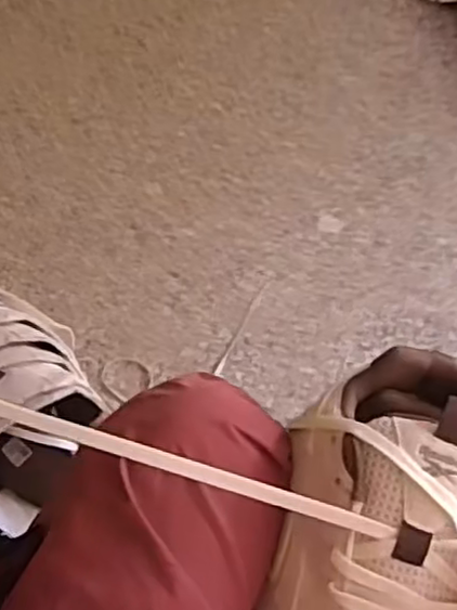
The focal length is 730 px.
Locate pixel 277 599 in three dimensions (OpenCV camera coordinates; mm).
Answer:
(26, 158, 386)

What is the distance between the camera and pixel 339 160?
3.658ft

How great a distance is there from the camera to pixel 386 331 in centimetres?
97.5

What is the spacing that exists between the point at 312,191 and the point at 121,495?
78.3cm

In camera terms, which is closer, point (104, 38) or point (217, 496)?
point (217, 496)

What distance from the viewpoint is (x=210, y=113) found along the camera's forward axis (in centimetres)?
114.0

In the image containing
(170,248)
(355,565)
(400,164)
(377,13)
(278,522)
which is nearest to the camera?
(355,565)

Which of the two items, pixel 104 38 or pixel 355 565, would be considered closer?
pixel 355 565

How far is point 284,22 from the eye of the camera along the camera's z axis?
1.272 metres

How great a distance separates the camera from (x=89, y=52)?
1181mm

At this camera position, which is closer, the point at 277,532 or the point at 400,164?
the point at 277,532

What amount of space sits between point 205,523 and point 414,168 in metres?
0.854

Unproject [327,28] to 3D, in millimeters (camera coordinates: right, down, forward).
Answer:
(155, -443, 1263)

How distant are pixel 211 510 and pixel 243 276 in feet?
2.076

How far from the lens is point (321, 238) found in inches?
40.84

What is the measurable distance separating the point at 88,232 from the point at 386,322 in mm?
414

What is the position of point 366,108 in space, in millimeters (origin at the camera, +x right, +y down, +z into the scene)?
(203, -291, 1169)

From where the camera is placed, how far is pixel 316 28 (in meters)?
1.265

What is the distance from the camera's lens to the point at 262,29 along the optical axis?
1256 millimetres

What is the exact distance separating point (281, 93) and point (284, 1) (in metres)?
0.224

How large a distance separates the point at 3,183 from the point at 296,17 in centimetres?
57.7

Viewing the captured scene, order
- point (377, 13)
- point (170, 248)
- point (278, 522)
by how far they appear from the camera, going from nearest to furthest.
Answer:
point (278, 522) → point (170, 248) → point (377, 13)

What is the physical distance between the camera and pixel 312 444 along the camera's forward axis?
39.8 centimetres
